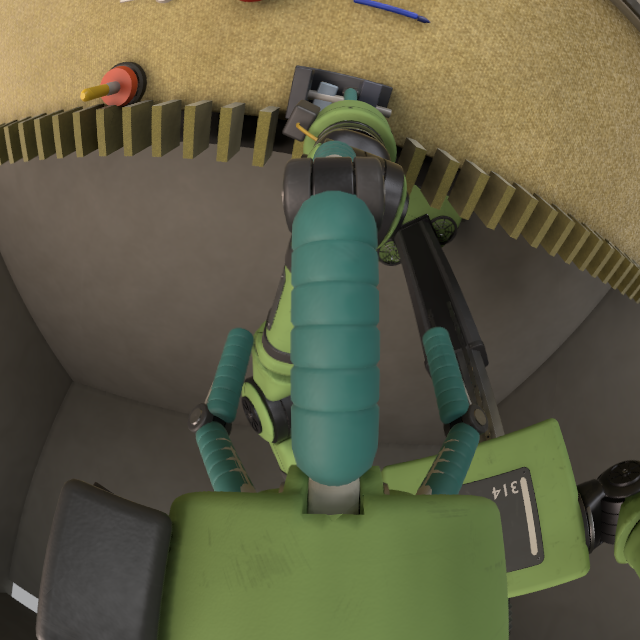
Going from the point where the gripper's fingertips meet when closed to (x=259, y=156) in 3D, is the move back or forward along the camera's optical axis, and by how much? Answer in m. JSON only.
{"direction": "forward", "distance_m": 0.239}

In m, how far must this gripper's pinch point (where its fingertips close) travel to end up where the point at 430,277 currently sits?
0.818

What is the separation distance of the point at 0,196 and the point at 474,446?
2.639 meters

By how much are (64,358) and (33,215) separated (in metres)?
1.846

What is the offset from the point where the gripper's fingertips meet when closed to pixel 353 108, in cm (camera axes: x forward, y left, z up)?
(7.9, -2.0, 16.3)

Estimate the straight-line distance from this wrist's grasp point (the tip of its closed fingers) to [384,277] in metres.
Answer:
1.531

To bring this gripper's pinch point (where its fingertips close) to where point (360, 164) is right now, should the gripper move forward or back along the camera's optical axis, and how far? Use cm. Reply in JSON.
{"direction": "back", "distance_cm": 8.8}

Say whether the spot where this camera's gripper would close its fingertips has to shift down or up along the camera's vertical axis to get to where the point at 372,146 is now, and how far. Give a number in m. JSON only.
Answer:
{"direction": "up", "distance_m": 0.113}

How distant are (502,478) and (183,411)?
3.271 metres

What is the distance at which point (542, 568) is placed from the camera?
0.655 ft

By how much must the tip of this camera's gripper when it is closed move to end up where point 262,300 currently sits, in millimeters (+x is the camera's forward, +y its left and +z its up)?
(1638, 346, 102)

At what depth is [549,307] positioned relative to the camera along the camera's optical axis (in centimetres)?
167.9

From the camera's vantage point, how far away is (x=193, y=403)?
2.810m

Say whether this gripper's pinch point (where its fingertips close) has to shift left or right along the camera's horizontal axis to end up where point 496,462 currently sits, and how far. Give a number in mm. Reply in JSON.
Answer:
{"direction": "right", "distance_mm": 225}

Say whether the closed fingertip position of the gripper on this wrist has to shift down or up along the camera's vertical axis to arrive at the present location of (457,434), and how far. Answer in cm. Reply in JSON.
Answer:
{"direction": "down", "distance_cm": 5.8}

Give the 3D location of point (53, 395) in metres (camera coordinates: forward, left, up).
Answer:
(2.423, 2.986, -0.846)

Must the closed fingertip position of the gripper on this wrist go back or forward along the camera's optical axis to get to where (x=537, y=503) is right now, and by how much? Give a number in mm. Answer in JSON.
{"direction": "forward", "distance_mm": 126}

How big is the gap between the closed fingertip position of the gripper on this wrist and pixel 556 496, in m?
0.379

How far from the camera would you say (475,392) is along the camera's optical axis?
578 mm

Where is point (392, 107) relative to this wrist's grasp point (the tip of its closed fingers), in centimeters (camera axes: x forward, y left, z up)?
(23.2, -9.9, 29.9)
